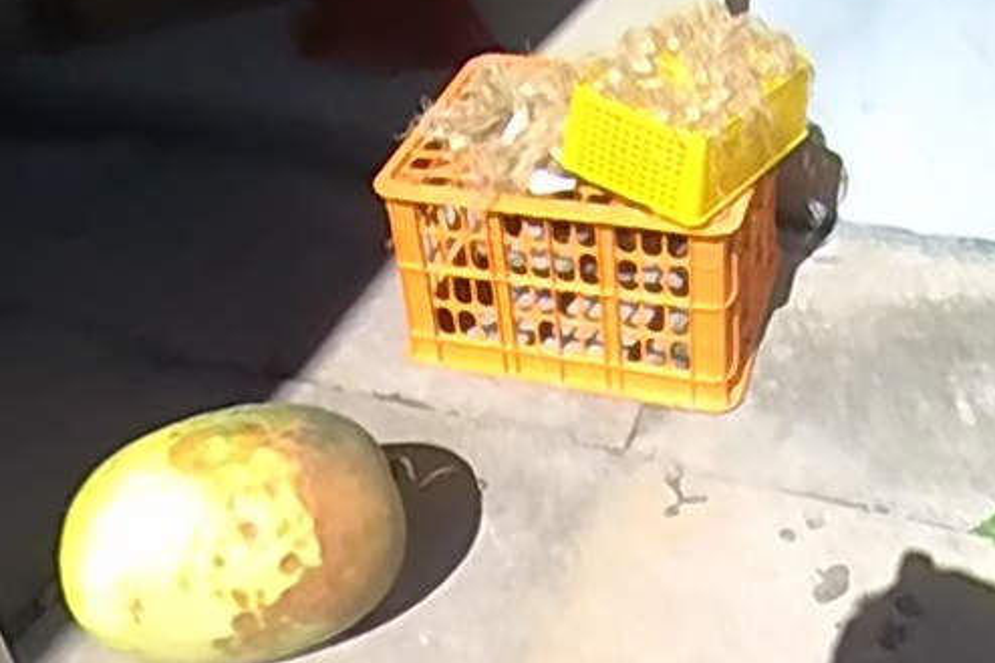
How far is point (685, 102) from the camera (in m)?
1.385
